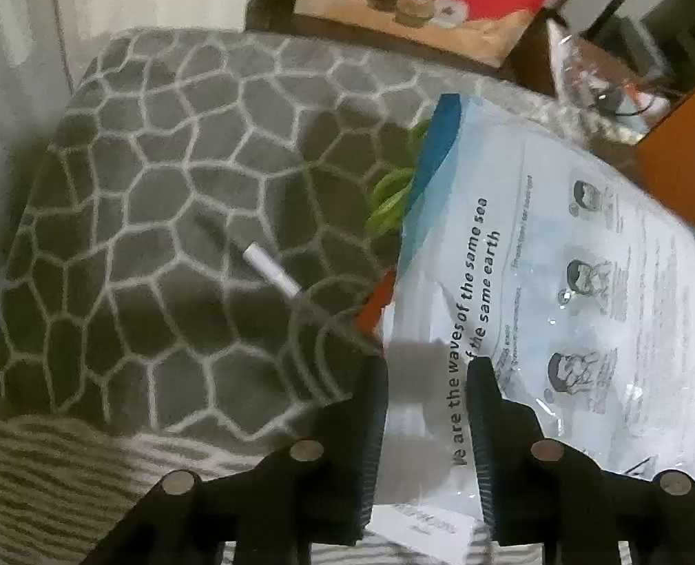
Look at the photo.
How far back from the lens is the spot at (189, 4)? Use millimetres. Number only. 320
how far away is the spot at (463, 528) from the spot at (403, 488)
Use millimetres. Number only. 44
Work out how far the spot at (91, 109) is from the camera's viewpoint. Use millimetres. Number only. 197
Okay, the spot at (300, 269) versus the spot at (463, 528): which one's closer to the camera? spot at (463, 528)
What is the true 3D distance from the spot at (252, 336) to the spot at (549, 158)? Use millimetres. Number only. 137
How far is the spot at (403, 488) from where the picture was taken? Use millimetres. Number only. 102
